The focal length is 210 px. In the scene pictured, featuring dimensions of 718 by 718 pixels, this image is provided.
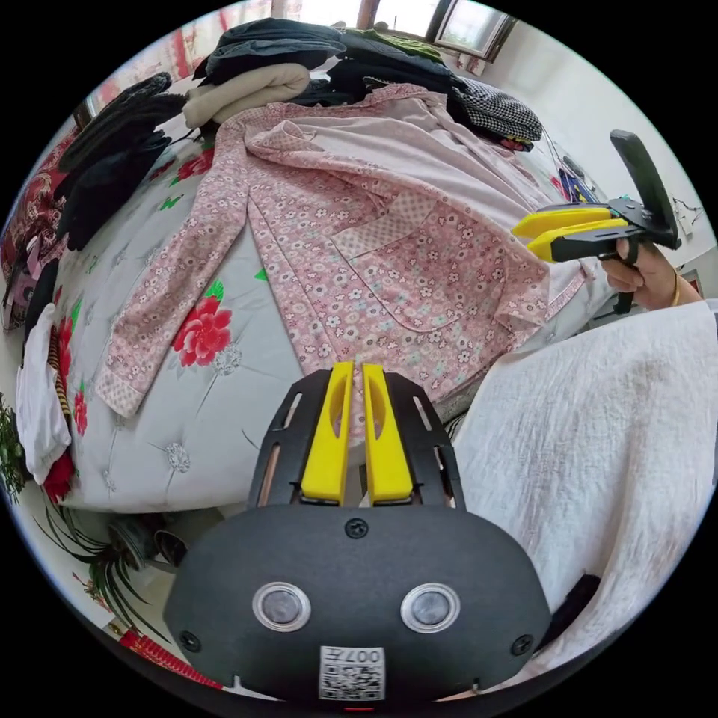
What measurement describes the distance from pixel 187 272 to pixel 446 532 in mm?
286

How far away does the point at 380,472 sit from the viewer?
6.7 centimetres

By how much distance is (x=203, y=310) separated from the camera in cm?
16.7

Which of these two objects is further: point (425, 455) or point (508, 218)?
point (508, 218)

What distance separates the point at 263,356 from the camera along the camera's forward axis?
0.165 meters

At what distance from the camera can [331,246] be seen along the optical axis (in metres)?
0.183

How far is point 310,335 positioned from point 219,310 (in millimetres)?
98

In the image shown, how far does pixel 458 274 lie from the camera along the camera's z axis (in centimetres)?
18.2

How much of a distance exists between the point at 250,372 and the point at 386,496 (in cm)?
14.9

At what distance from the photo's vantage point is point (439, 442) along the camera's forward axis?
0.076 m

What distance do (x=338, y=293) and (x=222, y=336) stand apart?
4.43 inches

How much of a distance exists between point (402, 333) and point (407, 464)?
120 millimetres

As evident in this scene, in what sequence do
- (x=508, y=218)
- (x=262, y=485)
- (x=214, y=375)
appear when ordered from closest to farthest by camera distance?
1. (x=262, y=485)
2. (x=214, y=375)
3. (x=508, y=218)

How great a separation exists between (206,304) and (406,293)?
193 mm

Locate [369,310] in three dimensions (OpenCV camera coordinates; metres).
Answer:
(0.005, -0.047, 0.172)

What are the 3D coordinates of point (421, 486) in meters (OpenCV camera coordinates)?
(0.019, 0.040, 0.062)

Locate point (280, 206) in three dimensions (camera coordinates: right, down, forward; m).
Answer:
(-0.095, -0.180, 0.186)

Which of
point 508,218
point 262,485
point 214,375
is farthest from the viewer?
point 508,218

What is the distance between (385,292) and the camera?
0.174 meters

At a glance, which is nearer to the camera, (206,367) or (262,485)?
(262,485)

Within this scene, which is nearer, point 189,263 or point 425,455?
point 425,455

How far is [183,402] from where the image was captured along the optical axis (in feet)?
0.490

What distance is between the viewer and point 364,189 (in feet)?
0.646
